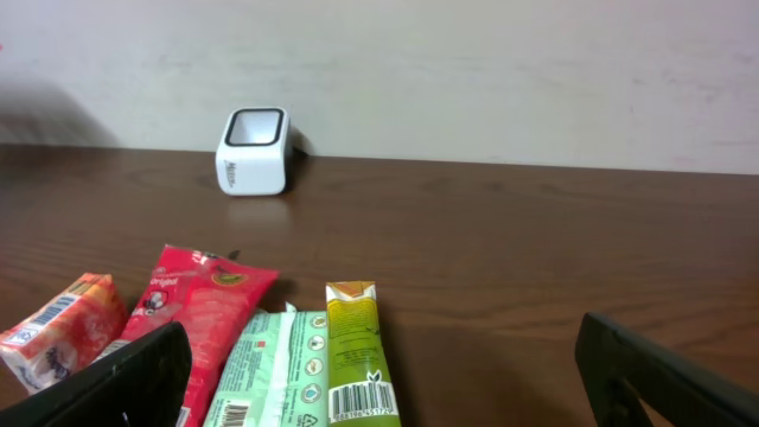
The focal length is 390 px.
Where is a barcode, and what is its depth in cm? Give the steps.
Location: (359, 399)
Edges: (329, 404), (394, 396)
Size in the image = √((394 − 329)² + (404 − 396)²) = 65 px
Actual size ≈ 3.4 cm
Depth = focal length × actual size ÷ size in the image = 390 × 3.4 ÷ 65 = 20.4 cm
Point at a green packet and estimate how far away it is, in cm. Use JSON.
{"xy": [273, 386], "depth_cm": 24.7}
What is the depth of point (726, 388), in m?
0.061
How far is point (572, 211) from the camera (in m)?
0.475
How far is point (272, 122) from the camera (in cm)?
53.6
